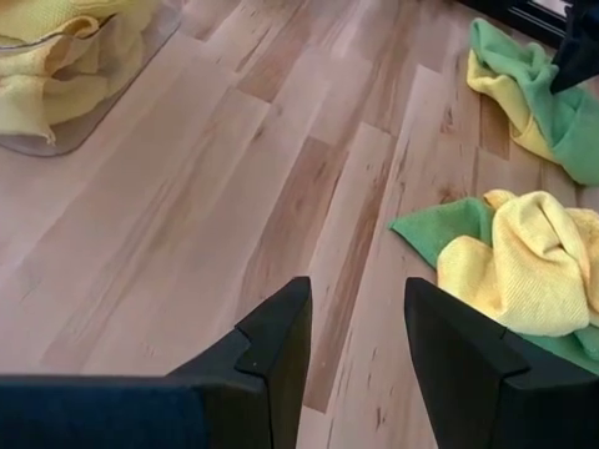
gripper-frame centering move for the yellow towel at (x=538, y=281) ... 15.1 centimetres right, 8.7 centimetres down
